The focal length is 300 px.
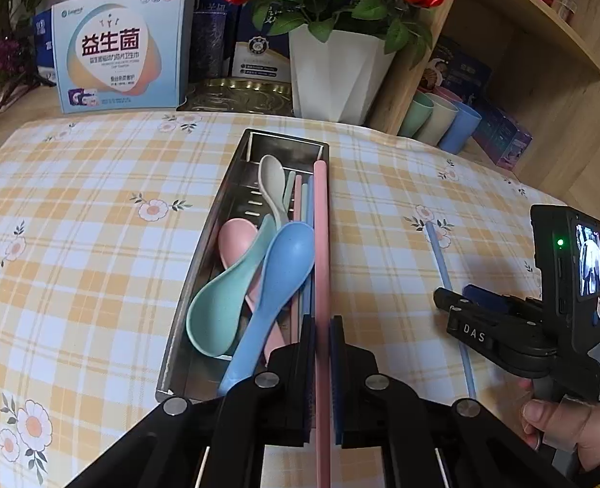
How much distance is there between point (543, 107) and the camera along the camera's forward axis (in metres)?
0.472

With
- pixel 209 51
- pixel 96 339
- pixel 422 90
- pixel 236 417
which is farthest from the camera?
pixel 422 90

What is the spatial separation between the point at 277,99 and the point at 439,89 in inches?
13.74

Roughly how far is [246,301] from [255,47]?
57.6 centimetres

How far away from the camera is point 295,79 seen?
1.369ft

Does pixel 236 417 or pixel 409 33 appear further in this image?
pixel 409 33

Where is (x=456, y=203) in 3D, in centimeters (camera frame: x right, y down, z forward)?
(22.3, -5.9, 38.0)

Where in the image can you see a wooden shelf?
(516, 22)

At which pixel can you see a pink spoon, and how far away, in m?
[236, 240], 0.237 m

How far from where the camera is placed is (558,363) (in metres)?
0.108

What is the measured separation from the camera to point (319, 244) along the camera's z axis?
15.6 centimetres

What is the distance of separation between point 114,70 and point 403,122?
1.682ft

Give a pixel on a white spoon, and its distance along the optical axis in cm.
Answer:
(271, 177), 30.5 cm

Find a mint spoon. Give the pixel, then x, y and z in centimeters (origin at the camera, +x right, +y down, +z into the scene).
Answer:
[216, 306], at (-5.6, 4.1, 19.0)

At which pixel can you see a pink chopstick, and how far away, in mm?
(320,240), 157 mm

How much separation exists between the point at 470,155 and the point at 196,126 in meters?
0.576

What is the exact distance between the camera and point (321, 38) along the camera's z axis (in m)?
0.277

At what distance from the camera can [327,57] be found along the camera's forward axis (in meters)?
0.344

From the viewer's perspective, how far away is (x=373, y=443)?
0.064 metres

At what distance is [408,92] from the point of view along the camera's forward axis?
0.374 meters

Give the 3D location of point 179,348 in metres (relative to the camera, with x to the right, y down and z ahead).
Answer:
(-0.070, 0.059, 0.154)

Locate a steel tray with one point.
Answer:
[199, 263]

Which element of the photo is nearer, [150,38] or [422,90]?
[150,38]
